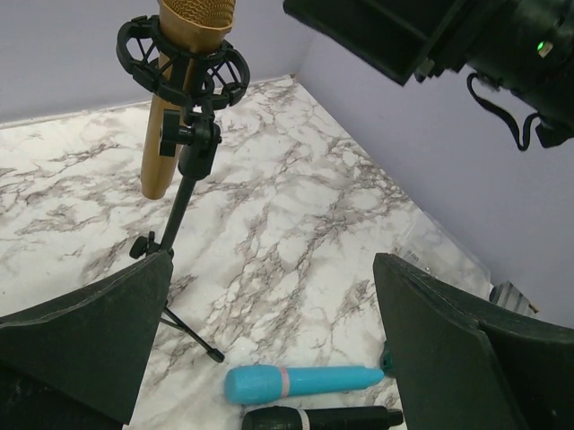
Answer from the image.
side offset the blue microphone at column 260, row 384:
Left 2.7 cm
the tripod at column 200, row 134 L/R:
Left
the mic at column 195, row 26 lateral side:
Left
